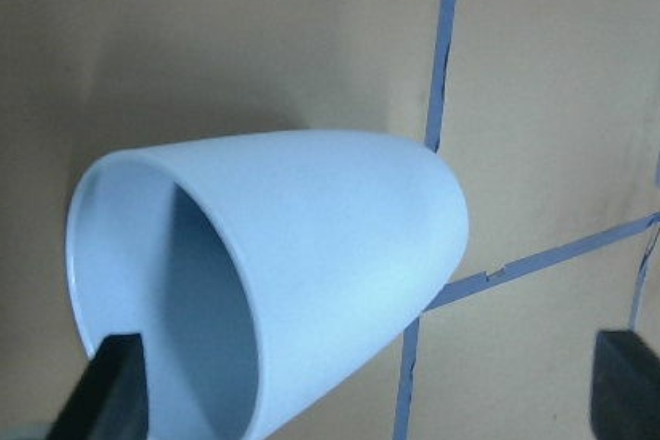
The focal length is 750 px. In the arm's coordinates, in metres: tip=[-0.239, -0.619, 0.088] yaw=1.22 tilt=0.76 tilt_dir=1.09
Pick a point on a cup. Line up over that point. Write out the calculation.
Cup: pixel (287, 281)
Going straight down, the gripper lands at: (315, 317)
Gap right in the image ≈ -0.006 m
Gap up in the image ≈ 0.011 m
Image right, in the arm's axes = (cos(yaw), sin(yaw)) = (cos(1.22), sin(1.22)) = (0.344, 0.939)
Image up, in the arm's axes = (-sin(yaw), cos(yaw)) = (-0.939, 0.344)
Move = gap right * image right + gap up * image up = -0.006 * (0.344, 0.939) + 0.011 * (-0.939, 0.344) = (-0.012, -0.002) m
New position = tip + move = (-0.239, -0.619) + (-0.012, -0.002) = (-0.251, -0.621) m
Length of the move = sqrt((-0.012)^2 + (-0.002)^2) = 0.012 m
Lined up before the move (within 0.02 m)? 0.012 < 0.02, so yes
